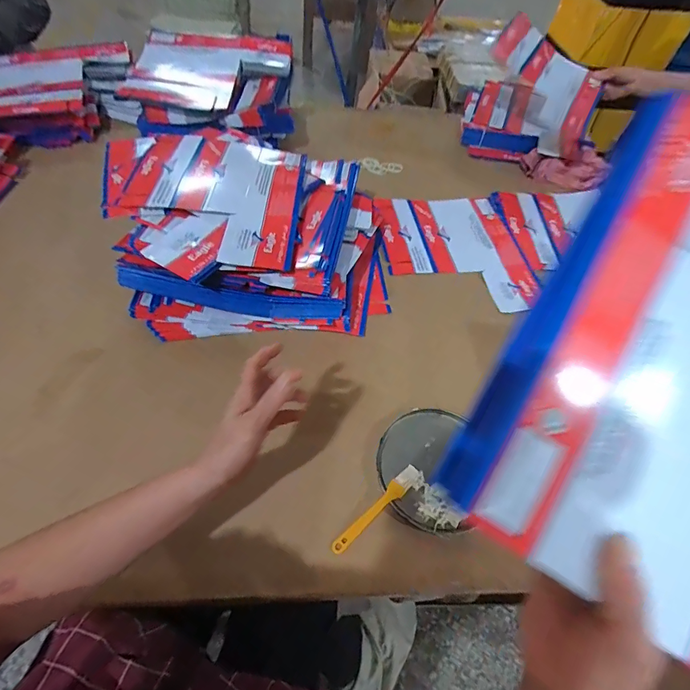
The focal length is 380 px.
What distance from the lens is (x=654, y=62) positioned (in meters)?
1.821

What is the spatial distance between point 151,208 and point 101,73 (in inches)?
28.56

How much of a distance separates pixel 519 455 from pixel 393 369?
39.8 cm

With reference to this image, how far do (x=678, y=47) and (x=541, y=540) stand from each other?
100.11 inches

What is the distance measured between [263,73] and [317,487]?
965 mm

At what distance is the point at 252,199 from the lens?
65.3 cm

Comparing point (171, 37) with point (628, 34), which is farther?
point (628, 34)

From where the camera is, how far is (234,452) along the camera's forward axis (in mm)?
349

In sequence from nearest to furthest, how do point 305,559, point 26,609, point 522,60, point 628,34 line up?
point 26,609
point 305,559
point 522,60
point 628,34

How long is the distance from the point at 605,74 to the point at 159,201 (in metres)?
1.137

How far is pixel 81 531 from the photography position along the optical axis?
0.327 metres

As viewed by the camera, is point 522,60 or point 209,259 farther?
point 522,60

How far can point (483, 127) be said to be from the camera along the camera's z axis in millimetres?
1040

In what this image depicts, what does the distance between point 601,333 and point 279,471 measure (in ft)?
1.383

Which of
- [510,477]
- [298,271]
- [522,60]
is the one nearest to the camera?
[510,477]

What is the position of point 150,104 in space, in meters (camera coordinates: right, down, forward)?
(-0.440, -0.544, 0.868)

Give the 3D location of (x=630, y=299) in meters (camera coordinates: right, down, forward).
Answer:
(0.188, -0.030, 0.252)

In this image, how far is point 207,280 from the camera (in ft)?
1.869

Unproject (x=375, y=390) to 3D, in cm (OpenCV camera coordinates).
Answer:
(4.8, 7.1, 60.1)

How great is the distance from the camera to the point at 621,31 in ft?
5.782

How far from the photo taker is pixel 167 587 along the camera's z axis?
1.493 feet

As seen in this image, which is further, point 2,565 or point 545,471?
point 2,565

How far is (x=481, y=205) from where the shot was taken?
0.896m
